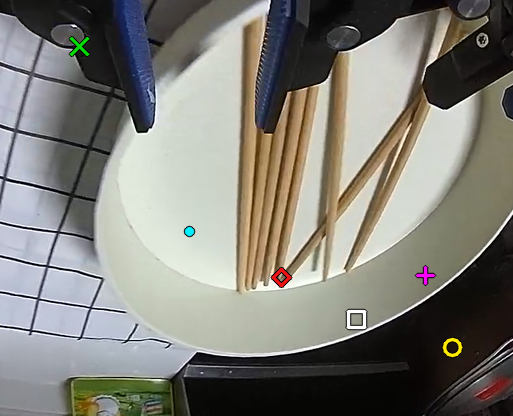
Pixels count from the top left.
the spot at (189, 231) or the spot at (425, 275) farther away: spot at (425, 275)
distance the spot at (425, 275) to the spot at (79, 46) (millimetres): 332
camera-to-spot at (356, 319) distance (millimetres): 352
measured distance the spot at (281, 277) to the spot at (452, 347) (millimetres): 181
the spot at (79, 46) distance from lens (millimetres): 80
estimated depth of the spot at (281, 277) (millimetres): 351
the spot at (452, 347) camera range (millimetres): 359
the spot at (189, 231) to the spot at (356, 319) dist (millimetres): 165
